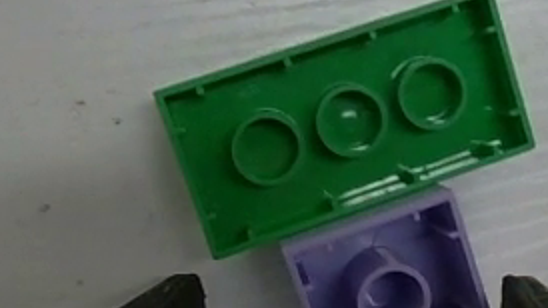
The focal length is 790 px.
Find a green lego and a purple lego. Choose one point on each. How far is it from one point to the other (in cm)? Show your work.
Green lego: pixel (303, 137), depth ≈ 14.2 cm
Purple lego: pixel (387, 281), depth ≈ 14.4 cm
Gap in the image plane ≈ 3.0 cm
Depth gap = 14.4 − 14.2 = 0.2 cm
Distance = √(gap in the image plane² + depth gap²) = √(3.0² + 0.2²) = 3.0 cm
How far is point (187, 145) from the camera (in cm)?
14.1
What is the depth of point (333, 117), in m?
0.145
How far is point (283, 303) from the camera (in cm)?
15.7
